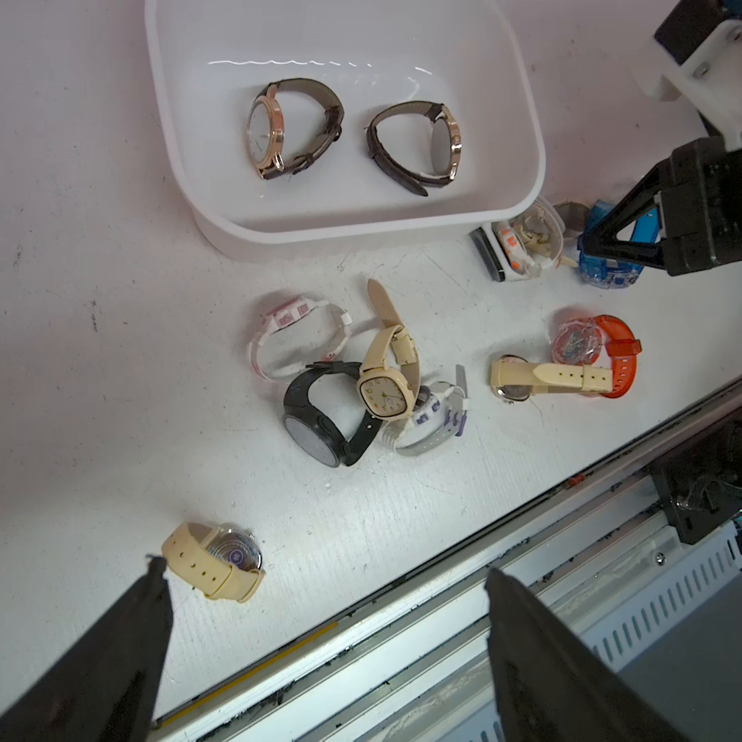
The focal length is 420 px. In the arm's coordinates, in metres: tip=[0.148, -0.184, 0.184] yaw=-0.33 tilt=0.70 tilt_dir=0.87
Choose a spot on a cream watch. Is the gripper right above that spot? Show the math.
Cream watch: at (216, 569)
Spot straight below the gripper: (241, 500)
Offset right in the image ≈ -0.018 m
Offset up in the image ≈ -0.020 m
Image right, in the arm's axes = (cos(yaw), sin(yaw)) = (cos(-0.33), sin(-0.33)) = (0.946, -0.324)
Image up, in the arm's axes = (-sin(yaw), cos(yaw)) = (0.324, 0.946)
Move = offset right * image right + offset up * image up = -0.018 * (0.946, -0.324) + (-0.020) * (0.324, 0.946) = (-0.024, -0.013) m
Goal = tip + move = (0.148, -0.184) + (-0.024, -0.013) = (0.124, -0.197) m
Length of the move = sqrt((-0.024)^2 + (-0.013)^2) = 0.027 m
Lined up (within 0.02 m)? 0.027 >= 0.02, so no
